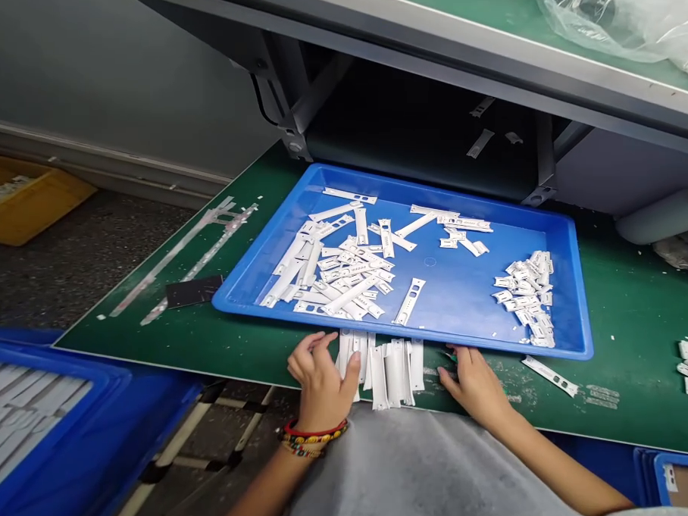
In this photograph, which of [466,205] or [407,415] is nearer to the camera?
[407,415]

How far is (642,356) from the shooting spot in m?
0.333

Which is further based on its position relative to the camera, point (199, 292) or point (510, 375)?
point (199, 292)

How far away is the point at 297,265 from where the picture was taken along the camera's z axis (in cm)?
48.6

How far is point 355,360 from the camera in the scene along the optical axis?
336 mm

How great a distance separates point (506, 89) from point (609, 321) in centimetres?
58.2

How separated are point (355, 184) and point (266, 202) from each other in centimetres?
18.5

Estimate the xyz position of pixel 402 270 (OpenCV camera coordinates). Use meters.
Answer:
(0.107, 0.032, 0.459)

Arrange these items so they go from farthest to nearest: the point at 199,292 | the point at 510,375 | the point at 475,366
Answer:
the point at 199,292 > the point at 510,375 > the point at 475,366

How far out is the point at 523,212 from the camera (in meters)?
0.490

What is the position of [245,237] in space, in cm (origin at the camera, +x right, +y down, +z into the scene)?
(-17.0, -5.2, 54.5)

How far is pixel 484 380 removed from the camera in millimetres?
305

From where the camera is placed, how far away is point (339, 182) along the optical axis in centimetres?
57.4

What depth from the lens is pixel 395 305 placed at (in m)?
0.435

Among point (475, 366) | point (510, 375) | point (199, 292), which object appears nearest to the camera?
point (475, 366)

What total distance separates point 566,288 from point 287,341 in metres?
0.515

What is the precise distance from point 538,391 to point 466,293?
24.6cm

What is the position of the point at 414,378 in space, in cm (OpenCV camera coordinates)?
(10.8, 24.9, 37.8)

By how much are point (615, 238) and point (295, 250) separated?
78.3 centimetres

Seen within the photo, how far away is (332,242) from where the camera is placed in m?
0.503

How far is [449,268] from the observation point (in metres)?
0.451

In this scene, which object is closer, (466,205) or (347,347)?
(347,347)

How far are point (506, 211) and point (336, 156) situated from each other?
1.319ft
